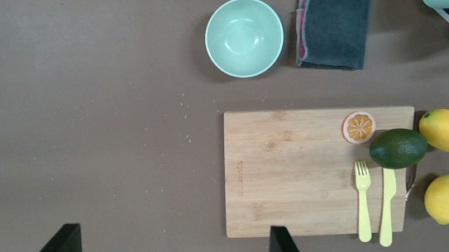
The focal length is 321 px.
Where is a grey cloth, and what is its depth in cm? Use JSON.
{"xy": [334, 24], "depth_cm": 52.1}
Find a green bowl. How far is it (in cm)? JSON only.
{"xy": [244, 36], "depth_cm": 53.0}
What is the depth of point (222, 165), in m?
0.59
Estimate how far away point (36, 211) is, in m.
0.61
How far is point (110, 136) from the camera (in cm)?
58.0
